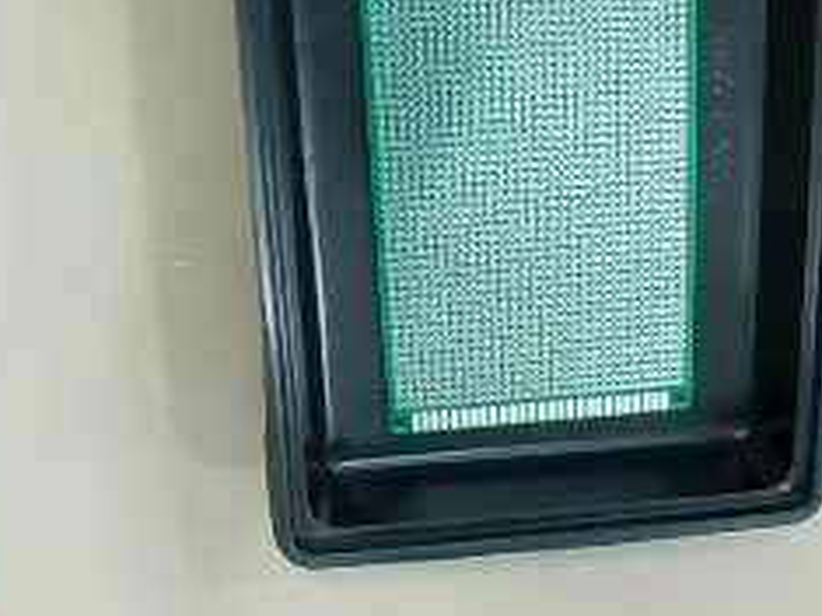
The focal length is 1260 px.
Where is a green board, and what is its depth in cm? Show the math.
Pixel: (526, 75)
Endpoints: (377, 198), (694, 180)
Apparent size = sqrt((694 - 377)**2 + (198 - 180)**2) = 318 px
Actual size ~ 7.8 cm
Distance = focal length * actual size / apparent size = 1260 * 7.8 / 318 = 30.9 cm
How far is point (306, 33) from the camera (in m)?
0.282
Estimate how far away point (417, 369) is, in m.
0.316
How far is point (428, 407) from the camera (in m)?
0.320
